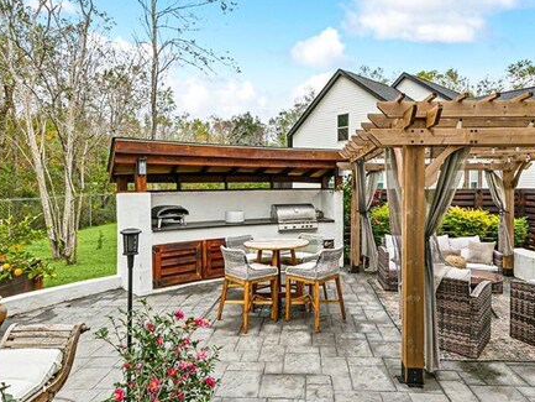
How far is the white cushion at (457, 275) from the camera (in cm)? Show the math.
Edges: (446, 272), (471, 276)
Actual size ≈ 25.9 cm
Size in pixels = √((471 - 446)² + (276 - 272)²) = 25 px
Focal length ≈ 350 px
Distance = focal length · actual size / size in pixels = 350 · 25.9 / 25 = 362.6 cm
